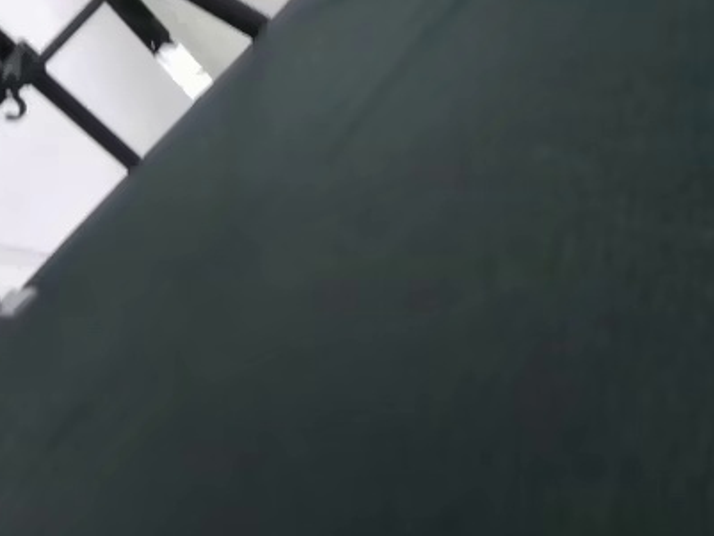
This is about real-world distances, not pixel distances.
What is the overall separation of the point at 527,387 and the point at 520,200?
8.1cm

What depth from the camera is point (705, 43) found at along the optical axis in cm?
30.3

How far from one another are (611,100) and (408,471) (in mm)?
132

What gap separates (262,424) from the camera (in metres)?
0.302

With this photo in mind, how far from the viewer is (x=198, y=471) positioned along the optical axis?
1.007 feet

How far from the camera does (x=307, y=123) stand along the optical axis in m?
0.497

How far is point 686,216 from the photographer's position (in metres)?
0.246

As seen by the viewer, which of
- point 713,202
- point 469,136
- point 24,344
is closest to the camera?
point 713,202

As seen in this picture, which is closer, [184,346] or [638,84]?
[638,84]

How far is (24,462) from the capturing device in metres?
0.407

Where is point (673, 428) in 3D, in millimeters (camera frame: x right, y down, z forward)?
(57, 29, 198)

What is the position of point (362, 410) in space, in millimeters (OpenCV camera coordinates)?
(1, 36, 273)

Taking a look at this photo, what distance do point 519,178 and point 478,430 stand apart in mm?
101

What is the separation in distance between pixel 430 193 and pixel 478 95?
56 millimetres

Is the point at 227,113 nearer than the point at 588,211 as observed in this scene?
No

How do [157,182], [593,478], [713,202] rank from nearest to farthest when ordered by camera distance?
1. [593,478]
2. [713,202]
3. [157,182]

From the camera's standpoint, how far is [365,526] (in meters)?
0.236

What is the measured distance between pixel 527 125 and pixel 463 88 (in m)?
0.068

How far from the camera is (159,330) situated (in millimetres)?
418

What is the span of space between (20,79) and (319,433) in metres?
0.676

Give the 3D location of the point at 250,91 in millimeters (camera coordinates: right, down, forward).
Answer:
(-61, -102, 623)

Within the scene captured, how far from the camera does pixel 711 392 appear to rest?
7.85 inches
